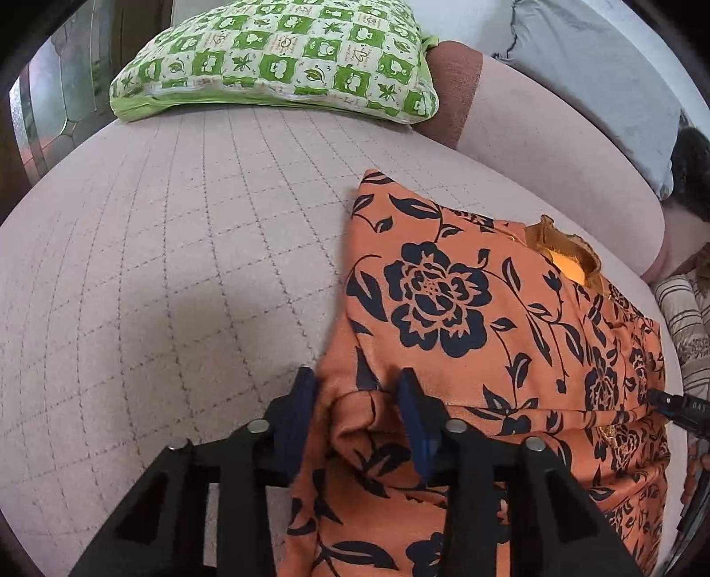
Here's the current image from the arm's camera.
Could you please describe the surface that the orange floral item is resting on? It is resting on a beige, quilted, padded surface that looks like a sofa seat.
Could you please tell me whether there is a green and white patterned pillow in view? Yes, there is.
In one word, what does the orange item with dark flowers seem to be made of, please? Fabric
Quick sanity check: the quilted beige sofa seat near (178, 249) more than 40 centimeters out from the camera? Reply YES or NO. NO.
